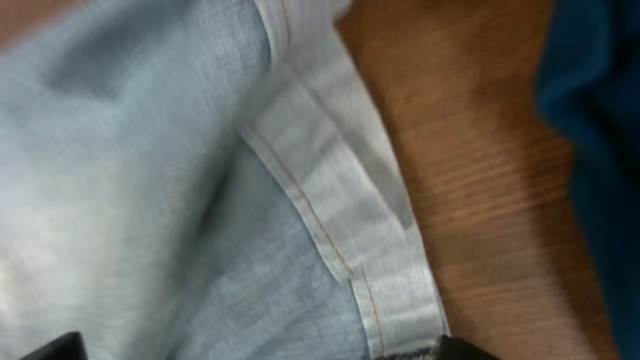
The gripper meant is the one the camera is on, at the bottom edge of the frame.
Q: From the wrist camera, does the blue garment at (x=595, y=77) show up left or right of the gripper?
A: right
Q: What's the range from the camera to the blue garment at (x=595, y=77)?
A: 11.0 cm
Q: Given the wrist camera frame, should the end effector be moved up or down to point directly at the blue garment at (x=595, y=77)?
A: up
